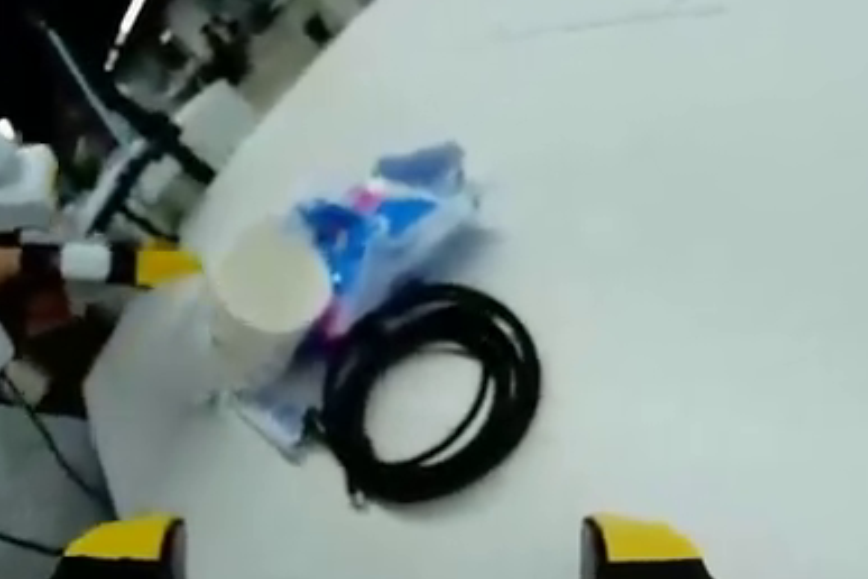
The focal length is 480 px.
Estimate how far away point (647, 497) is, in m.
0.139
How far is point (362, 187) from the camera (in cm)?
35.0
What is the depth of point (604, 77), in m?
0.275
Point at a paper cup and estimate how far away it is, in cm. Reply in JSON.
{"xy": [268, 288], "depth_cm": 24.2}
